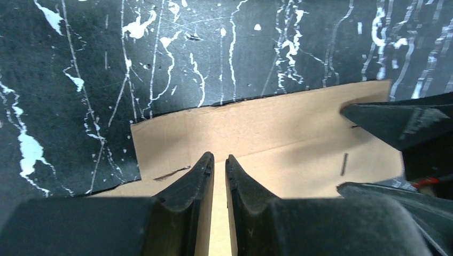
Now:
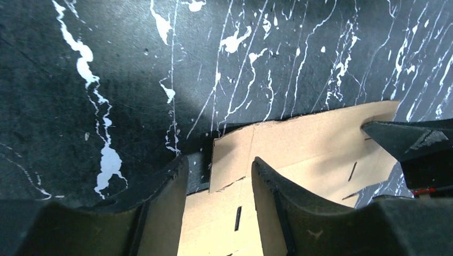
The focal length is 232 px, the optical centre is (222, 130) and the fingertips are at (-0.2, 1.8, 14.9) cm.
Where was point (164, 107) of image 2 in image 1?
[75, 95]
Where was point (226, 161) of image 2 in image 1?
[158, 149]
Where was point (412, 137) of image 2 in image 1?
[401, 118]
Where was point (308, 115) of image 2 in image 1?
[255, 99]
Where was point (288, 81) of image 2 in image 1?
[219, 64]
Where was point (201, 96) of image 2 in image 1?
[114, 83]
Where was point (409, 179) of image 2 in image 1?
[410, 170]
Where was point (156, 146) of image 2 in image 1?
[77, 133]
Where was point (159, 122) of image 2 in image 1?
[74, 110]
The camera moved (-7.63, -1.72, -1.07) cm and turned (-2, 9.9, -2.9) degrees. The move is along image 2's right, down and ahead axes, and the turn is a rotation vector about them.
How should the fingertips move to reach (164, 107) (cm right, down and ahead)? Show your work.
Match in image 1: (75, 95)
Lens distortion: small
Without the rotation = (75, 95) rotated by (2, -9.9, 2.9) degrees = (12, 71)
Shift in x = 12 - 164 = -152 px
Pixels from centre = 12 - 222 = -210 px
Depth = (focal length · move right - pixels from centre · move ahead) / shift = (232 · (-7.63) - (-210) · (-1.07)) / (-152) = (-1770.16 - 224.7) / (-152) = -1994.86 / (-152) = 13.1 cm
Right of the camera = (x - centre x) · depth / focal length = (164 - 222) · 13.1 / 232 = -3.3 cm
Down from the camera = (y - centre y) · depth / focal length = (107 - 130) · 13.1 / 232 = -1.3 cm
From the fingertips = (right, down, depth) - fingertips = (-3.3, -1.3, 13.1) - (-0.2, 1.8, 14.9) = (-3.1, -3.1, -1.8) cm
Would the fingertips close on that exact spot? no
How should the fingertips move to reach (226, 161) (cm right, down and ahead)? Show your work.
Match in image 1: (158, 149)
Lens distortion: small
Without the rotation = (158, 149) rotated by (2, -9.9, 2.9) degrees = (112, 137)
Shift in x = 112 - 226 = -114 px
Pixels from centre = 112 - 222 = -110 px
Depth = (focal length · move right - pixels from centre · move ahead) / shift = (232 · (-7.63) - (-110) · (-1.07)) / (-114) = (-1770.16 - 117.7) / (-114) = -1887.86 / (-114) = 16.6 cm
Right of the camera = (x - centre x) · depth / focal length = (226 - 222) · 16.6 / 232 = 0.3 cm
Down from the camera = (y - centre y) · depth / focal length = (161 - 130) · 16.6 / 232 = 2.2 cm
From the fingertips = (right, down, depth) - fingertips = (0.3, 2.2, 16.6) - (-0.2, 1.8, 14.9) = (0.5, 0.4, 1.7) cm
Would the fingertips close on that exact spot? maybe
